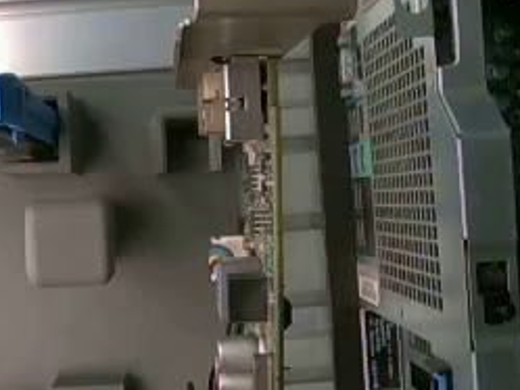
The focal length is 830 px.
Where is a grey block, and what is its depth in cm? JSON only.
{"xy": [69, 236], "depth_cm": 27.8}
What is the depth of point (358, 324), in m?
0.410
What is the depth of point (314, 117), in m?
0.414
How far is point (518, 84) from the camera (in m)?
0.404
